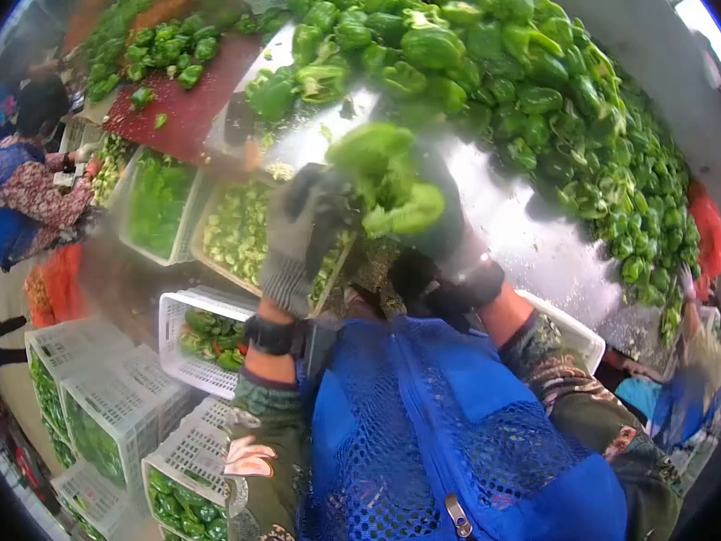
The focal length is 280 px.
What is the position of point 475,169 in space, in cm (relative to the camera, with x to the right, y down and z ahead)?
(29.1, -25.1, 62.3)

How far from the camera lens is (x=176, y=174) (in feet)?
2.669

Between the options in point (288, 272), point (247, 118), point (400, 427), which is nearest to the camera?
point (400, 427)

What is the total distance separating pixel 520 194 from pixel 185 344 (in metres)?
1.341

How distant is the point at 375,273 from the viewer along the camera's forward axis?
1155 millimetres

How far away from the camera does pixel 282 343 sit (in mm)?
263

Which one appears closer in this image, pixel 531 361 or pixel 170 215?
pixel 531 361

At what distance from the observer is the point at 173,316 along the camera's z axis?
0.979 metres

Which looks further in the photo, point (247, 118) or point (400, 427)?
point (247, 118)

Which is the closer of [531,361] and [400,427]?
[400,427]

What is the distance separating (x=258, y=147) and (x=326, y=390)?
1.868ft

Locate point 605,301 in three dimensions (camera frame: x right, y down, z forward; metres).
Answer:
(0.841, 0.126, 0.668)

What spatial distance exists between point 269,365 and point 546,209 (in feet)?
2.541

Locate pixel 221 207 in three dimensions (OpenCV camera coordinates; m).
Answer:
(-0.496, -0.220, 0.881)

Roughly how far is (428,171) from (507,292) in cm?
15.3

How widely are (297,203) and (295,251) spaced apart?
41 millimetres

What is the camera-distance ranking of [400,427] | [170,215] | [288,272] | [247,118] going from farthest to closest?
1. [170,215]
2. [247,118]
3. [288,272]
4. [400,427]

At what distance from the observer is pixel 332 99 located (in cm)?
58.4

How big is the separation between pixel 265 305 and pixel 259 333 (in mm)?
28

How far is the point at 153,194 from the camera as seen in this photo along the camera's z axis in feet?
2.613

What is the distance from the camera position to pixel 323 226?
23.7cm

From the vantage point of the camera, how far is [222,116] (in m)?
0.586

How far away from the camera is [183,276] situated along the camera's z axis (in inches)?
44.90
